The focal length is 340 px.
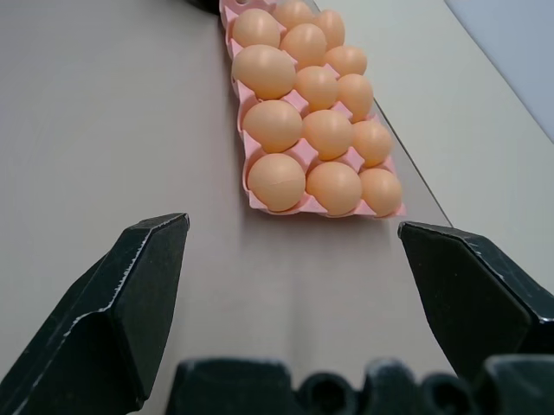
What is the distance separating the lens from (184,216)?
101mm

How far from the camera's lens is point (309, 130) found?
25.4cm

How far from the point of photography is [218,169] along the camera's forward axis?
24.8 centimetres

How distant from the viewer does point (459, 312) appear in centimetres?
7.5

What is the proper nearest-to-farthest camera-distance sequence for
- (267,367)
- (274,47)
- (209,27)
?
(267,367) → (274,47) → (209,27)

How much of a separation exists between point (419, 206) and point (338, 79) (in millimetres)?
140

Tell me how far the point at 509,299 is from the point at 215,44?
0.323 metres

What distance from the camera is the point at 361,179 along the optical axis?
0.850 ft

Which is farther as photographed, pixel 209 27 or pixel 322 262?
pixel 209 27

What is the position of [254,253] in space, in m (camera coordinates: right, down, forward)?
(-0.012, 0.030, 0.222)

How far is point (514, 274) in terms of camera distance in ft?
0.209

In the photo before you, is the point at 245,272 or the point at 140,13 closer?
the point at 245,272

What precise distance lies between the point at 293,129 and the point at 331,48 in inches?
5.63

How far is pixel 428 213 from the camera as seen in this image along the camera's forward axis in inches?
12.64

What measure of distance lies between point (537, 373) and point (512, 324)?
1.1 cm

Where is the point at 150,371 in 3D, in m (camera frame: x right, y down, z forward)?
(-0.025, 0.034, 0.069)

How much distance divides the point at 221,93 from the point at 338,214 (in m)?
0.145

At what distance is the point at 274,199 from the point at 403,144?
0.204 meters

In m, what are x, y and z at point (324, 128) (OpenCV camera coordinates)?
(0.037, -0.058, 0.252)

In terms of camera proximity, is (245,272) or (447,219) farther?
(447,219)

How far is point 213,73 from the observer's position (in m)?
0.298

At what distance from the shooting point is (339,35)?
0.338 meters

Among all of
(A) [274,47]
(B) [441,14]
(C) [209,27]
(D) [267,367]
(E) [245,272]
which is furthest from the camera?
(B) [441,14]
